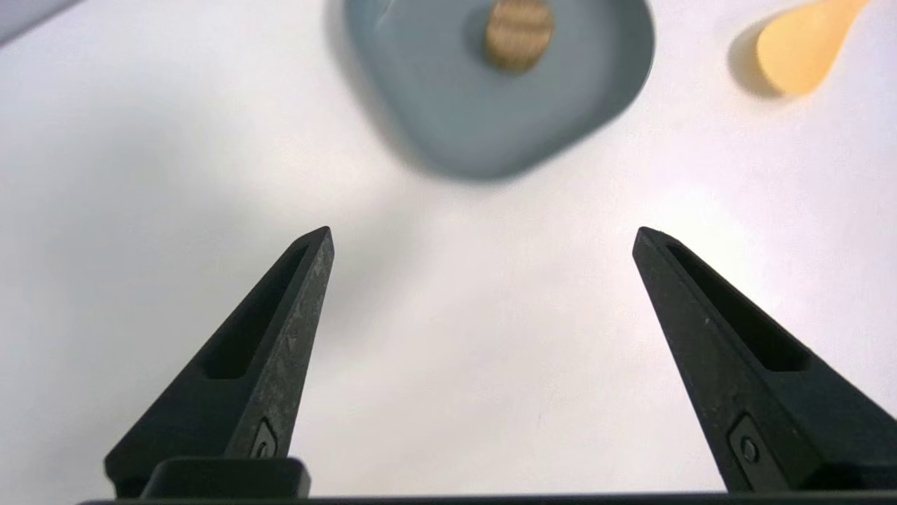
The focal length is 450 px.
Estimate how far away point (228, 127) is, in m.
0.24
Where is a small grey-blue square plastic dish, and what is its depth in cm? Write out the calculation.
Position in the image: (484, 120)
Opposite edges: (378, 89), (640, 89)
Span in the image = 640 - 378 = 262 px
Actual span: about 14.0 cm
Depth = focal length * actual span / span in the image = 450 * 14.0 / 262 = 24.0 cm
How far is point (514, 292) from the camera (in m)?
0.25
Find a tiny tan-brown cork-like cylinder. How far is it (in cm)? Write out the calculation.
Position in the image: (518, 41)
Opposite edges: (485, 36), (551, 36)
Span in the image = 551 - 485 = 66 px
Actual span: about 3.3 cm
Depth = focal length * actual span / span in the image = 450 * 3.3 / 66 = 22.5 cm
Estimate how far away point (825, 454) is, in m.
0.06
